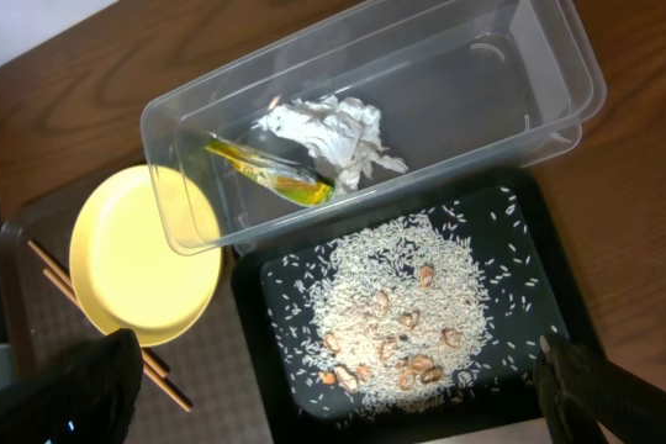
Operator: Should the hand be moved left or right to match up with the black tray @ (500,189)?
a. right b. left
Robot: a
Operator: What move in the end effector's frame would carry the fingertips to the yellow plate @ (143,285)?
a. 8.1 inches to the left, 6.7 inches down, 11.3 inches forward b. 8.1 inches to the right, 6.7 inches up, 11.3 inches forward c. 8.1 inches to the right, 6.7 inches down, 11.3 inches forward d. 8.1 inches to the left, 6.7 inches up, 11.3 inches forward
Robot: a
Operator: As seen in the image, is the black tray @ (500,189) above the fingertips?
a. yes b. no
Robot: a
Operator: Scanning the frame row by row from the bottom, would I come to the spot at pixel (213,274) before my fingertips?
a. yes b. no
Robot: b
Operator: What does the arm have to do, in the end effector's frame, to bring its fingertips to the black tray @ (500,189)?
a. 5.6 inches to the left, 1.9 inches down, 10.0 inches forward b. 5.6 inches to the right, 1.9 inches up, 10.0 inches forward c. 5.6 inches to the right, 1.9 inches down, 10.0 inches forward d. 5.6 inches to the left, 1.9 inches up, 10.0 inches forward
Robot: c
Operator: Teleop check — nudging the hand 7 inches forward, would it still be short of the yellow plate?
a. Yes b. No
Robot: a
